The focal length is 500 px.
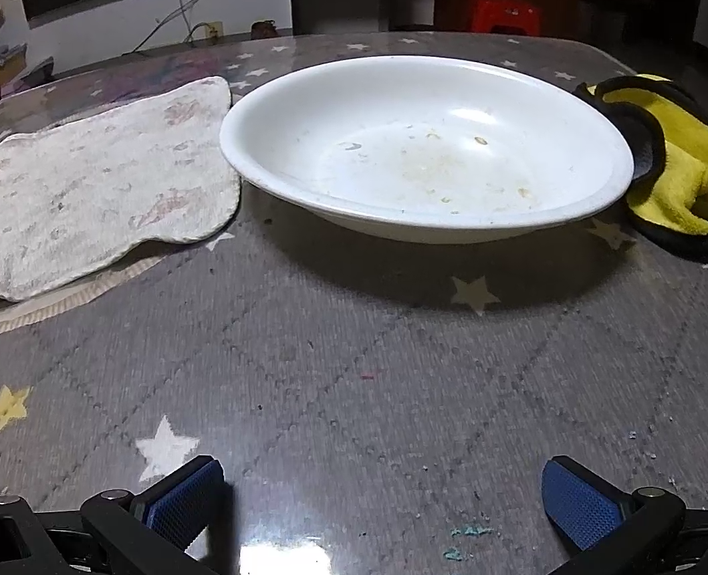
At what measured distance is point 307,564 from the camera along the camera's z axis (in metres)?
0.128

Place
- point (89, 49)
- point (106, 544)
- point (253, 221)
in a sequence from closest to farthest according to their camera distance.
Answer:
point (106, 544) → point (253, 221) → point (89, 49)

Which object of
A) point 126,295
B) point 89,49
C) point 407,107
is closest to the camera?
point 126,295

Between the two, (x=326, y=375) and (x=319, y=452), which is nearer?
(x=319, y=452)

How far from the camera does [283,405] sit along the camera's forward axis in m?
0.172

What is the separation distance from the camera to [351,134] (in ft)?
1.043

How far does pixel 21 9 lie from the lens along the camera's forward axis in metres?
1.746

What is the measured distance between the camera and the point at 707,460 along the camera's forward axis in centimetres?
14.3

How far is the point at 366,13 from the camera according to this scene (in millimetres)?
2013

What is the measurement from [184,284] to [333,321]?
75mm

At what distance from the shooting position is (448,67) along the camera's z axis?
13.21 inches

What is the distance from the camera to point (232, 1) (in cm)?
198.8

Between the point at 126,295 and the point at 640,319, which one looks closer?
the point at 640,319

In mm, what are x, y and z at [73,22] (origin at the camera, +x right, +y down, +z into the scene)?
(-1355, -1315, 1883)

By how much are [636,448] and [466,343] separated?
0.253 ft

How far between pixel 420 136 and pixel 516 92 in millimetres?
78

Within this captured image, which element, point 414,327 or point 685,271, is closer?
point 414,327

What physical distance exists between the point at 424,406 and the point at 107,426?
0.118 metres

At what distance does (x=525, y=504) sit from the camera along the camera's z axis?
139mm

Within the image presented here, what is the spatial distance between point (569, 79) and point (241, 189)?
1.217 feet

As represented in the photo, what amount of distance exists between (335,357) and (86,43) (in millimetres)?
2541

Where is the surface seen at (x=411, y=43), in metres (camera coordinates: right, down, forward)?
(0.062, -0.286, 0.530)

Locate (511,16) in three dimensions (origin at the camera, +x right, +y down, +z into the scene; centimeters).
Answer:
(63.1, -115.5, 179.9)
